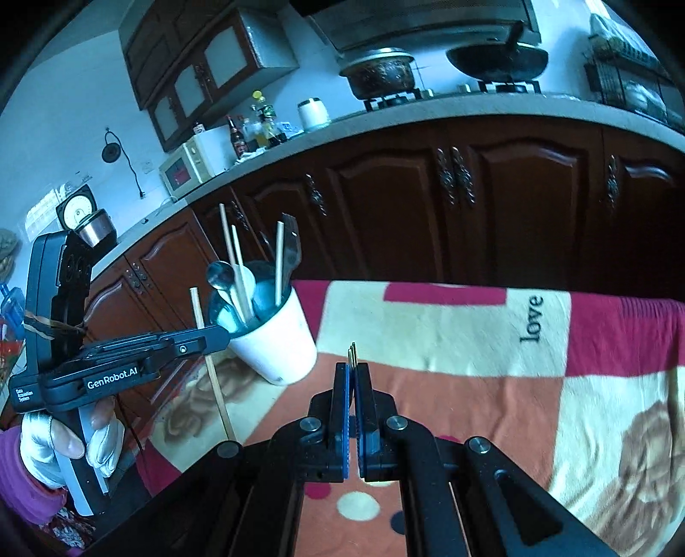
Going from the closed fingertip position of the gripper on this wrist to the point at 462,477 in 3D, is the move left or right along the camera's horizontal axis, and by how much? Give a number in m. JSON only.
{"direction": "right", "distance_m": 0.035}

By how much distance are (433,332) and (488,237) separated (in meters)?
0.454

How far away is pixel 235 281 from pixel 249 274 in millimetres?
25

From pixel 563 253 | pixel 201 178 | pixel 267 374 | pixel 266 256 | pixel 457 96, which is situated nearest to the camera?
pixel 267 374

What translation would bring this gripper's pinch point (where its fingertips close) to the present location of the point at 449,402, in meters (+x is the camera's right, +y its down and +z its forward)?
(0.113, 0.070, 0.128)

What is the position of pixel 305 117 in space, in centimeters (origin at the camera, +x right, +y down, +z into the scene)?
(-13.7, -65.0, 74.3)

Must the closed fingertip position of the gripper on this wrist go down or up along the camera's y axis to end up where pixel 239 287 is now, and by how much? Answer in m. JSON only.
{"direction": "up", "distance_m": 0.060}

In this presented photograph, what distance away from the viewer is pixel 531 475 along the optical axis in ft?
0.522

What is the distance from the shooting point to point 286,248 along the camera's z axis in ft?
0.889

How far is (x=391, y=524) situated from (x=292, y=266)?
28.3 cm

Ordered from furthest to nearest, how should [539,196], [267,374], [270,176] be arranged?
[270,176]
[539,196]
[267,374]

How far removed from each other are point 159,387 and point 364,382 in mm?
1385

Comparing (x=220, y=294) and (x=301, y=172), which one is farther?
(x=301, y=172)

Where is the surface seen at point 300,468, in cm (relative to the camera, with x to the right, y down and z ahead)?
(-1.3, 4.8, 6.7)

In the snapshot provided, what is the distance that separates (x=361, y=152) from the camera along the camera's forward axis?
2.008 ft

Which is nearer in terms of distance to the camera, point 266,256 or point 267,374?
point 267,374

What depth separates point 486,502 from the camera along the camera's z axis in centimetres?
4.5

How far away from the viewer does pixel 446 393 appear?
0.267 m

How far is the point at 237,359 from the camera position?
0.431 metres

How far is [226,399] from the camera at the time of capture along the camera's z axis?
36.2cm

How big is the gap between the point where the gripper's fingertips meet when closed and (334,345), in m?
0.250

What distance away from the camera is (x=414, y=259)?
0.777 meters

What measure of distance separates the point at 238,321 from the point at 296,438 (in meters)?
0.309

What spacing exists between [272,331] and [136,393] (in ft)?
3.924

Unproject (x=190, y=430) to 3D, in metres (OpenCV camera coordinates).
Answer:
(-0.241, 0.197, 0.329)

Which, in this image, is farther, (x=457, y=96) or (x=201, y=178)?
(x=201, y=178)

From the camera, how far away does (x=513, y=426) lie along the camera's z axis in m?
0.205
